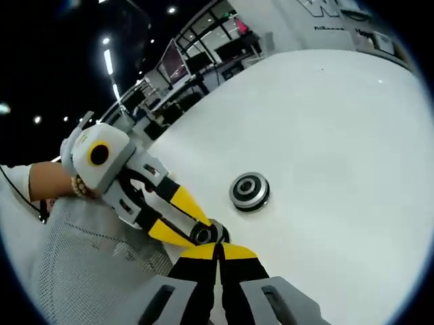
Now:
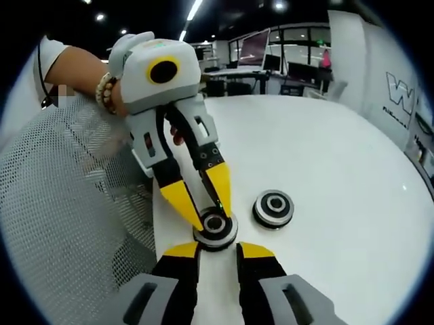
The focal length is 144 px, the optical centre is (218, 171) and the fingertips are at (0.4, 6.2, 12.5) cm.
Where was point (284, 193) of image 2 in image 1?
[250, 173]
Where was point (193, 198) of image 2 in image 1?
[178, 226]
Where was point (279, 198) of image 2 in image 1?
[247, 179]
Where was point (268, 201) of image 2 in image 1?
[238, 189]
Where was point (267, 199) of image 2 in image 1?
[237, 188]
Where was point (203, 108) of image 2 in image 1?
[146, 155]
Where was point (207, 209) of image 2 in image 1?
[194, 228]
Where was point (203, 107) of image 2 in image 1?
[146, 154]
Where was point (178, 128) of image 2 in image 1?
[142, 181]
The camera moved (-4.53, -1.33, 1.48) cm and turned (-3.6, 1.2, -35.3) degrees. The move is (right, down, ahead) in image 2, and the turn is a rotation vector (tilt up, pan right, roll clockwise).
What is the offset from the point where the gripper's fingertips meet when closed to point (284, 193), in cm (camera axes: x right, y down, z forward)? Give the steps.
In image 1: (250, 173)
Lens distortion: too large to triangulate
Depth ≈ 14.2 cm
Right of the camera ≈ 7.0 cm
Down from the camera ≈ 2.5 cm
Offset = (right, down, depth) − fingertips = (7.0, 2.5, 14.2) − (0.4, 6.2, 12.5) = (6.6, -3.7, 1.7) cm
If I closed now, would that point be between the fingertips? no
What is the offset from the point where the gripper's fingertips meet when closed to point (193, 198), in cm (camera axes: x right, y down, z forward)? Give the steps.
In image 1: (178, 226)
Lens distortion: too large to triangulate
Depth ≈ 16.8 cm
Right of the camera = (x − centre x) × depth ÷ focal length = (193 − 218) × 16.8 ÷ 144 = -2.9 cm
Down from the camera = (y − centre y) × depth ÷ focal length = (198 − 171) × 16.8 ÷ 144 = 3.2 cm
Offset = (right, down, depth) − fingertips = (-2.9, 3.2, 16.8) − (0.4, 6.2, 12.5) = (-3.3, -3.0, 4.3) cm
If I closed now, would that point be between the fingertips? no
